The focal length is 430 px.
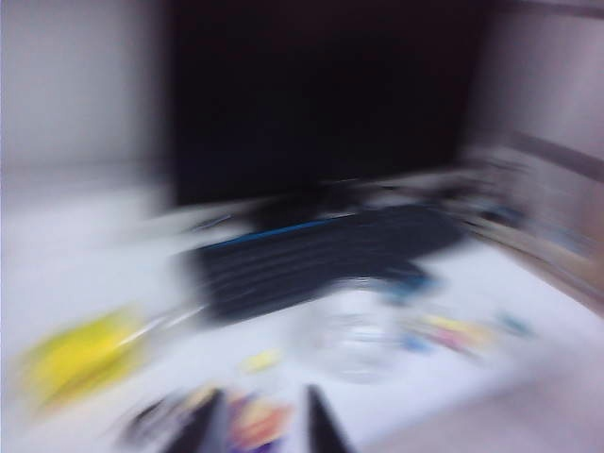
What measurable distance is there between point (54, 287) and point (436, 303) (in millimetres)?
505

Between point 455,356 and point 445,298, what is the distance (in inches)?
4.11

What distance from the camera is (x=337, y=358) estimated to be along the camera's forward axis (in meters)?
0.478

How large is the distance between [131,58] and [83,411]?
444mm

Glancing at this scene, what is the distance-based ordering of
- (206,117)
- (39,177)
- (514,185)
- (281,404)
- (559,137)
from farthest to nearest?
(514,185) > (559,137) > (39,177) > (206,117) > (281,404)

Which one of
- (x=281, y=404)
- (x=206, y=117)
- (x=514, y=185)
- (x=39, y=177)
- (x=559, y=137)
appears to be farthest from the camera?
(x=514, y=185)

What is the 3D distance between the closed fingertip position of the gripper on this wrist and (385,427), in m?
0.357

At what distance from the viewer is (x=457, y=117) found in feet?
2.366

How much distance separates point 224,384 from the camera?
0.443 meters

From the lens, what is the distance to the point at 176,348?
0.483 metres

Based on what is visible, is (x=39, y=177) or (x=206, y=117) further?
(x=39, y=177)

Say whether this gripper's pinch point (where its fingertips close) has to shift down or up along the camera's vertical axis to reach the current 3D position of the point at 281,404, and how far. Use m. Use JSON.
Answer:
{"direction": "down", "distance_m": 0.137}

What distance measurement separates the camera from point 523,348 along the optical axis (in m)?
0.501

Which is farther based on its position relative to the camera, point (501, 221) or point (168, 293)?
point (501, 221)

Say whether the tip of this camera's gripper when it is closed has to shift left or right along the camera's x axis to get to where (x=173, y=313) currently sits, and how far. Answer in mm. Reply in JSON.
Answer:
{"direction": "left", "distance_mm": 143}

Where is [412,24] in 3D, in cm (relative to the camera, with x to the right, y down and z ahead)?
(14.1, -28.0, 59.1)

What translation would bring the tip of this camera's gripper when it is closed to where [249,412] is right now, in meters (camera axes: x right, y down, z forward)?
(-0.048, 0.137, 0.312)

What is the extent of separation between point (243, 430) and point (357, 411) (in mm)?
111

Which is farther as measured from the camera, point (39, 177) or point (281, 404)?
point (39, 177)

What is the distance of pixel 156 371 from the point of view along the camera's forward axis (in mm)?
455

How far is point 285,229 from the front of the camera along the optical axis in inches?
25.79

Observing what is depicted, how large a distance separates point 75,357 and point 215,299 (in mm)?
165

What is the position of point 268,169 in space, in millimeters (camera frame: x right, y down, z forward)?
(-61, -85, 623)

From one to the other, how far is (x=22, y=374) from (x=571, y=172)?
0.926 metres

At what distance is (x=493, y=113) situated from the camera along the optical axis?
90.0 centimetres

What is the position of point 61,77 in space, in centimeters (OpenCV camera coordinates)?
(-32.5, -19.6, 56.3)

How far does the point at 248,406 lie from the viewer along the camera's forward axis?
41.3 centimetres
